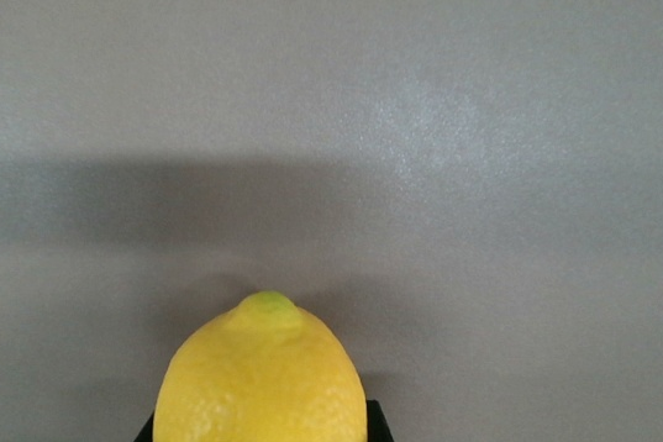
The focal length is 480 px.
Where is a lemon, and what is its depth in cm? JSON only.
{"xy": [262, 422], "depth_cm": 11.8}
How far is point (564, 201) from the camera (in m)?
0.167
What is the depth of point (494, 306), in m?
0.174
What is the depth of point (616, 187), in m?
0.166
